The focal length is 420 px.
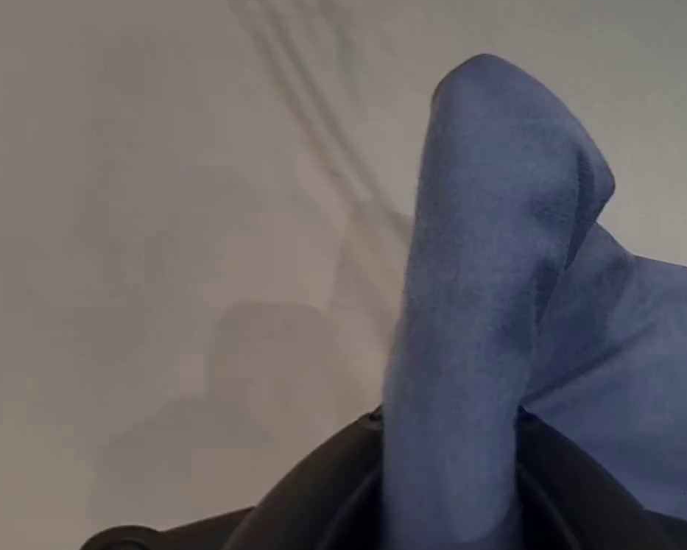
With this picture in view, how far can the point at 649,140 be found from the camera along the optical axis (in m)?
0.254

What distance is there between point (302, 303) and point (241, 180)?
0.254 ft

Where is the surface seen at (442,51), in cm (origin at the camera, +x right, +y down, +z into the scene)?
(6.9, -16.8, 27.7)

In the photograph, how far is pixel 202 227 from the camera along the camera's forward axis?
212 millimetres

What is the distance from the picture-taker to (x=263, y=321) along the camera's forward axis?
0.194 metres

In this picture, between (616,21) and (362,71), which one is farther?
(616,21)

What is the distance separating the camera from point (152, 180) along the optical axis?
0.221m

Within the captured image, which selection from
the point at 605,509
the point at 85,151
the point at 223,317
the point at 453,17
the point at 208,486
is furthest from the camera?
the point at 453,17

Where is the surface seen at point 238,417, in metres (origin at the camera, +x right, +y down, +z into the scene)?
(-0.047, 0.062, 0.177)

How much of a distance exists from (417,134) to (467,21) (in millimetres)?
151

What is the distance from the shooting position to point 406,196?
0.223 m

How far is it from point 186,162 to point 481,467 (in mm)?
215

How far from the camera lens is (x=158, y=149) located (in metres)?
0.230

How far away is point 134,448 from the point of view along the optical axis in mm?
170

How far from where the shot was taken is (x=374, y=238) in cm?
21.2

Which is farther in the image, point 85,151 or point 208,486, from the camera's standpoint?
point 85,151

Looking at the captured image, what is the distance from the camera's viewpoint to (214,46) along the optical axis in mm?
268

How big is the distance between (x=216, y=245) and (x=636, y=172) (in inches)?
10.95

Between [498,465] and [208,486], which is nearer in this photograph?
[498,465]

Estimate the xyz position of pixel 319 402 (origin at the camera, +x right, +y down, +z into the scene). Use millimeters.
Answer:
(-12, 55, 180)

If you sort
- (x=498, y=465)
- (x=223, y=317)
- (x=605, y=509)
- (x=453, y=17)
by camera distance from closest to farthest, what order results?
1. (x=605, y=509)
2. (x=498, y=465)
3. (x=223, y=317)
4. (x=453, y=17)

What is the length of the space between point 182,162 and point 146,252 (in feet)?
0.186
